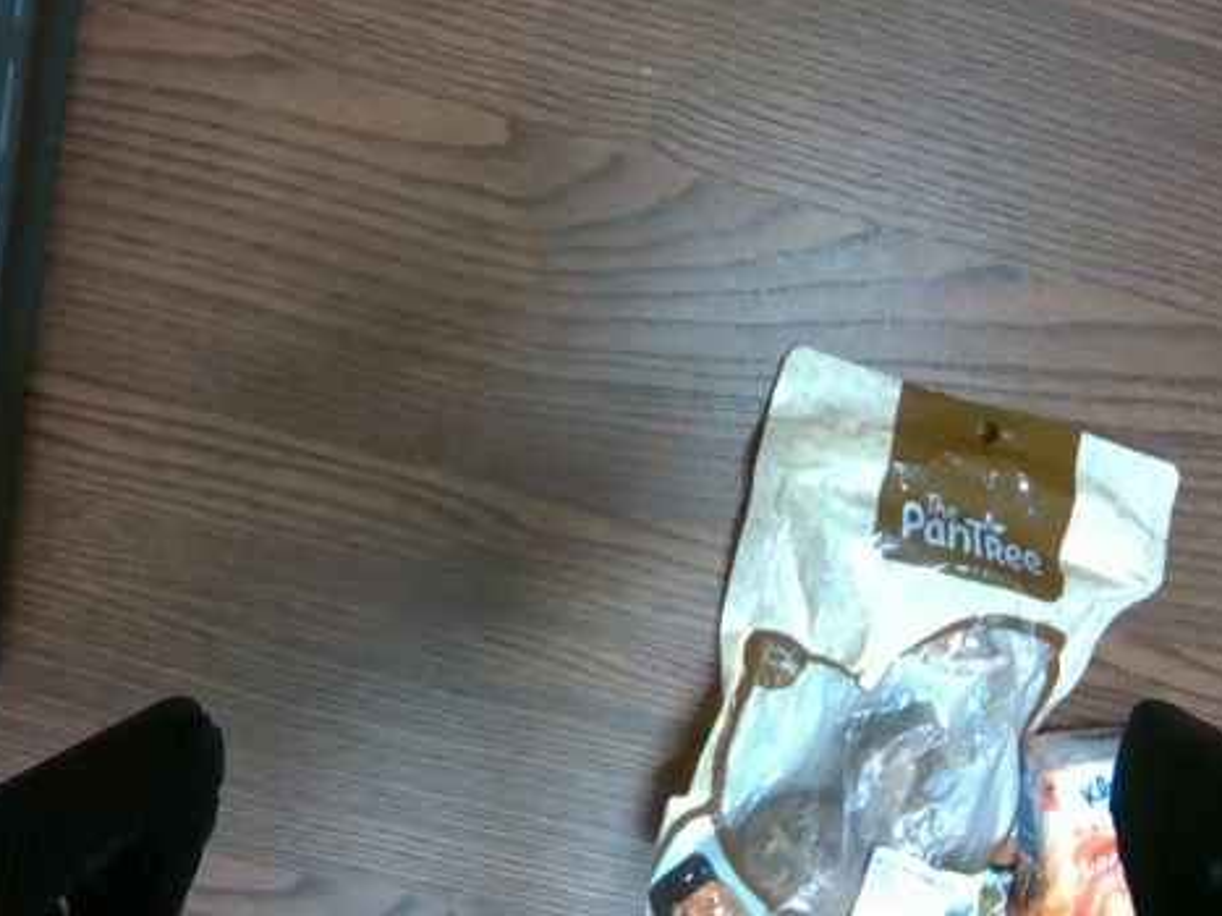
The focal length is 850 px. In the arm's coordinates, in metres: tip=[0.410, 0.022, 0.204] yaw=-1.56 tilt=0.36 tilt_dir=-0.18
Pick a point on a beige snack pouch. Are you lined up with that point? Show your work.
Beige snack pouch: at (956, 532)
Spot straight below the gripper: (611, 482)
Gap right in the image: about 0.116 m
Gap up in the image: about -0.013 m
Image right, in the arm's axes = (cos(yaw), sin(yaw)) = (cos(-1.56), sin(-1.56)) = (0.011, -1.000)
Image up, in the arm's axes = (-sin(yaw), cos(yaw)) = (1.000, 0.011)
Move = gap right * image right + gap up * image up = 0.116 * (0.011, -1.000) + (-0.013) * (1.000, 0.011) = (-0.012, -0.116) m
New position = tip + move = (0.410, 0.022) + (-0.012, -0.116) = (0.398, -0.094) m
Length of the move = sqrt((-0.012)^2 + (-0.116)^2) = 0.117 m
Lined up (within 0.02 m)? 0.117 >= 0.02, so no
